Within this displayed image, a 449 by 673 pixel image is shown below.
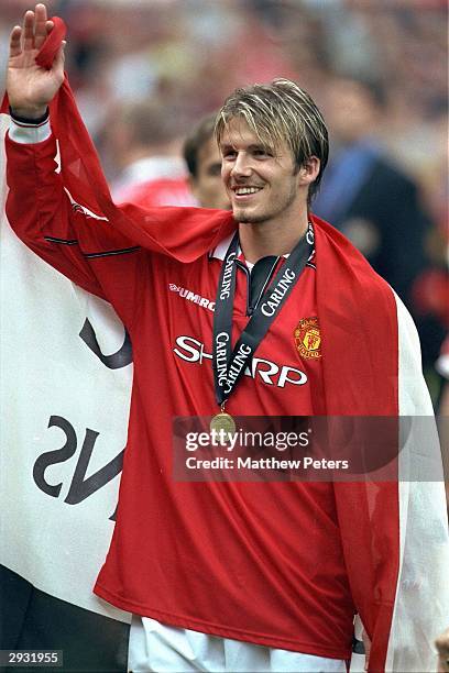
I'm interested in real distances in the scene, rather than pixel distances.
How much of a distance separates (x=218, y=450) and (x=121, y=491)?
1.51 feet

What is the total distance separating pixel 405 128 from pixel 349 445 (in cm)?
924

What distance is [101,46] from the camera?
1906 centimetres

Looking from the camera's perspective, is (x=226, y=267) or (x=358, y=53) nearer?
(x=226, y=267)

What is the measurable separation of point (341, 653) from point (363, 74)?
9355 mm

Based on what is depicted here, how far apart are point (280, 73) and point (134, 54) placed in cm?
123

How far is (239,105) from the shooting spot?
27.7 ft

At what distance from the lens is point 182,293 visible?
8.60 meters

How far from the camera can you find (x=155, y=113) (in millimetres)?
17672

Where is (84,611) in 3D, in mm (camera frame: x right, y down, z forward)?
(-457, 899, 8953)

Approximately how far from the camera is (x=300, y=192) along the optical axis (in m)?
8.66

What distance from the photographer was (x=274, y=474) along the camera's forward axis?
8.30 metres

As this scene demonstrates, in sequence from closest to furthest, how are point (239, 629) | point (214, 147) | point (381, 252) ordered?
1. point (239, 629)
2. point (214, 147)
3. point (381, 252)

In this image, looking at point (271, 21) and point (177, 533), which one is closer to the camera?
point (177, 533)

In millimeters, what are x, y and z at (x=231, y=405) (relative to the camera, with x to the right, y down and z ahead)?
(22, 207, 8266)

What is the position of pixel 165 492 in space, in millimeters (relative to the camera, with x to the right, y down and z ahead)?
(-180, 476, 8398)

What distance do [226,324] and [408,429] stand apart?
676 mm

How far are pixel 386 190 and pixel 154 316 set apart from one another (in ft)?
19.8

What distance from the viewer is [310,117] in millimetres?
8578

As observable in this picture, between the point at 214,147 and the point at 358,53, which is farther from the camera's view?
the point at 358,53

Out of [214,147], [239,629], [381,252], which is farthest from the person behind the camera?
[381,252]

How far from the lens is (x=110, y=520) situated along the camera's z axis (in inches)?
353

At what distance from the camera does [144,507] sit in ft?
27.9
